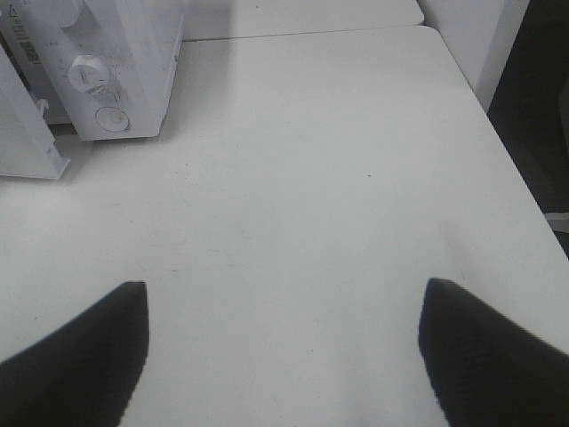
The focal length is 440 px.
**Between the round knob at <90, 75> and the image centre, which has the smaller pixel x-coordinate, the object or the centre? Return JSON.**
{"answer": "the object"}

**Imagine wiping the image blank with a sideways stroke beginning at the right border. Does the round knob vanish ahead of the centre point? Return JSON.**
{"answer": "no"}

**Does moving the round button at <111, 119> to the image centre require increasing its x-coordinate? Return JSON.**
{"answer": "yes"}

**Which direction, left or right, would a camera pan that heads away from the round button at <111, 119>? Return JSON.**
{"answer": "right"}

